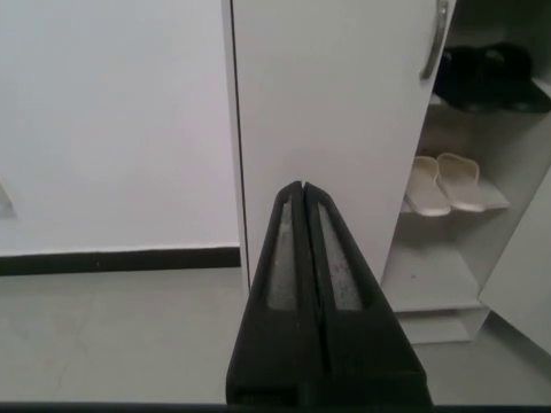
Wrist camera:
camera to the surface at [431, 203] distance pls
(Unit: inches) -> The surface at [431, 203] appears at a camera distance of 24.9 inches.
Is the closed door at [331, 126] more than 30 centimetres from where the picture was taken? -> Yep
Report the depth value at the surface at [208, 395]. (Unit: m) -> Along the camera's viewing axis, the surface at [208, 395] is 0.725 metres out.
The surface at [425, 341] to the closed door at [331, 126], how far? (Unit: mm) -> Taking depth into account, the surface at [425, 341] and the closed door at [331, 126] are 580 millimetres apart.
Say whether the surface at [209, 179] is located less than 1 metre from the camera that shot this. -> Yep
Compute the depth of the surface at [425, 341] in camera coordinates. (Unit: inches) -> From the lens, the surface at [425, 341] is about 31.7 inches away.
